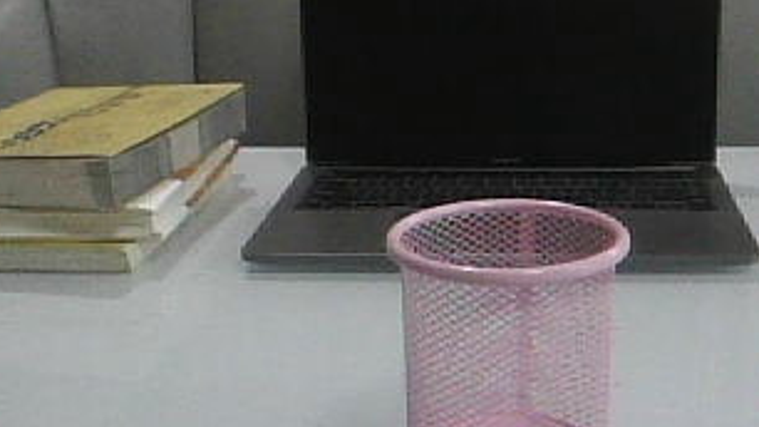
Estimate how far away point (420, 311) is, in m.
0.439
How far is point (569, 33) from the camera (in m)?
0.873
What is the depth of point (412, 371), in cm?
45.1
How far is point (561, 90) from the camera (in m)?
0.882
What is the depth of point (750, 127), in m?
1.127
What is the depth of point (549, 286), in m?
0.416
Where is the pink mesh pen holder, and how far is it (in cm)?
(509, 304), 41.9 cm
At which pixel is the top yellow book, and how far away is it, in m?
(6, 145), 0.758 m
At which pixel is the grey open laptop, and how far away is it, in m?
(537, 35), 0.873 m
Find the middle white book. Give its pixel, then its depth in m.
(157, 209), 0.725 m
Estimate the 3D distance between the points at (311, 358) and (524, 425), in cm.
20.0
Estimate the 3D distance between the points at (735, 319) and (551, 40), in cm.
32.4
